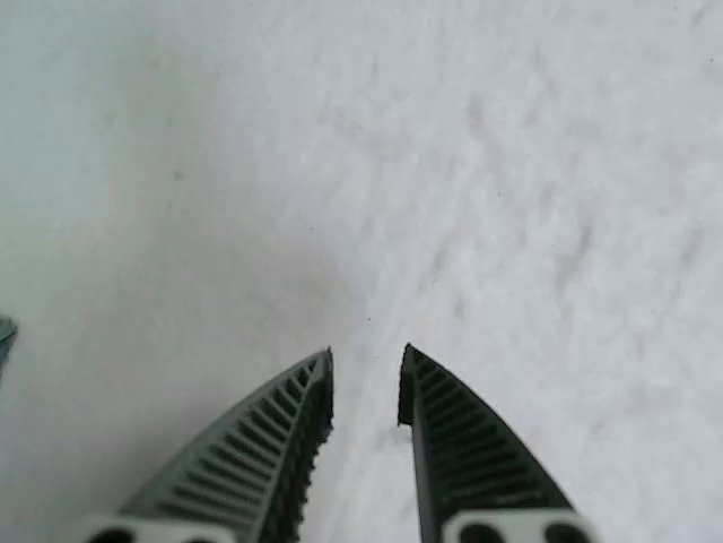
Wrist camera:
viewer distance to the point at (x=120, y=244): 19 centimeters
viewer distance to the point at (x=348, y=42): 18 centimeters
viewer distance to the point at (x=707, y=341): 16 centimeters
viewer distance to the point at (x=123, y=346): 18 centimeters
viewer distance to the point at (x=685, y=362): 16 centimeters
